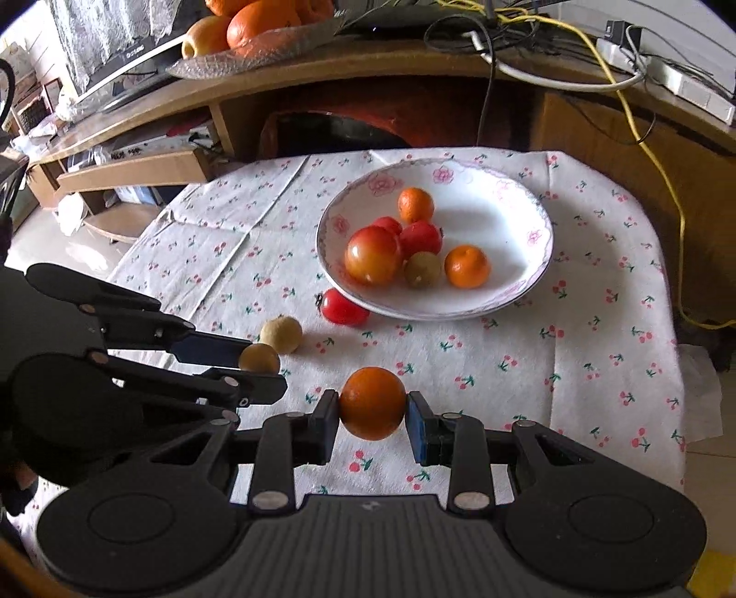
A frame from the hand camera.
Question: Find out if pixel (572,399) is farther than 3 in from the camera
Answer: yes

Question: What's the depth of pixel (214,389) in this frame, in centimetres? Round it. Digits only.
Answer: 13

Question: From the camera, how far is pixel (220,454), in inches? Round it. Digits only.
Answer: 3

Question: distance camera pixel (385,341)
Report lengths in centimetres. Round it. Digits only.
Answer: 24

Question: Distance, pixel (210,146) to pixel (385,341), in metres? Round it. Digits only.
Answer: 0.42

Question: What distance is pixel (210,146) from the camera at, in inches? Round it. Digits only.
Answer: 17

